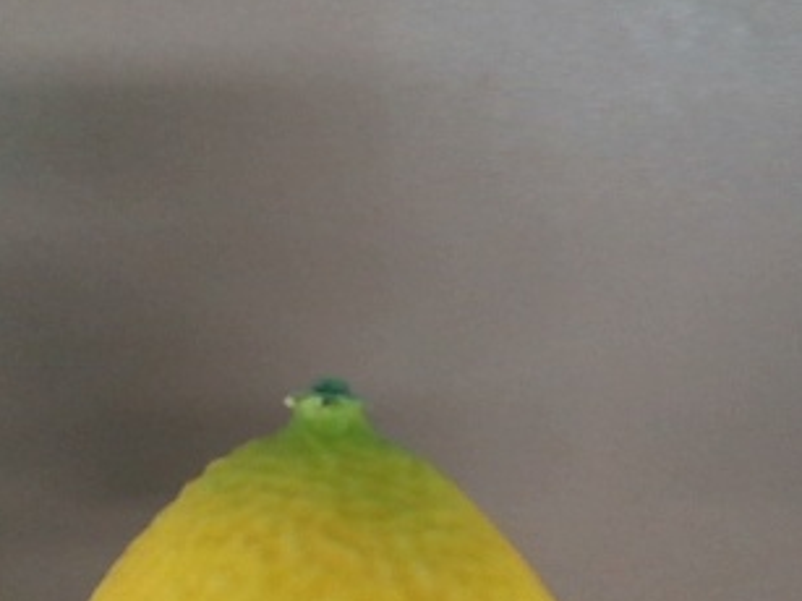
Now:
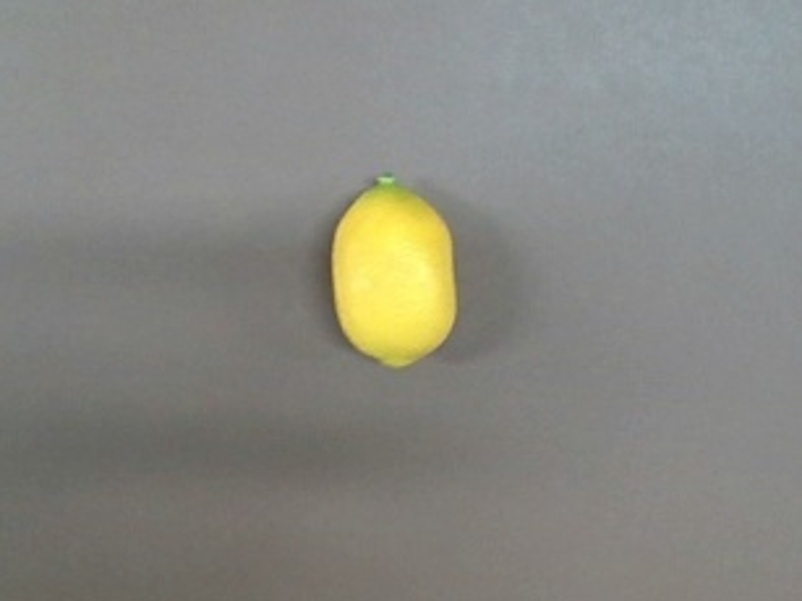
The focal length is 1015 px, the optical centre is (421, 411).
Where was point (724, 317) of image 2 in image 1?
out of view
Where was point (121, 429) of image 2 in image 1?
out of view
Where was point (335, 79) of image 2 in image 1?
[599, 293]
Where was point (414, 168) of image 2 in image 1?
[714, 421]
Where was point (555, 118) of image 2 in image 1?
out of view
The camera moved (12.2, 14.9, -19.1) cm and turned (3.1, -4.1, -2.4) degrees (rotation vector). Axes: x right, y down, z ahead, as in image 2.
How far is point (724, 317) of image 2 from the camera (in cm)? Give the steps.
Same point in image 1: out of view, so can't triangulate
Estimated depth ≈ 52.3 cm
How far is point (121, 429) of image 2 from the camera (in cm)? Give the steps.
Same point in image 1: out of view, so can't triangulate
Estimated depth ≈ 56.0 cm
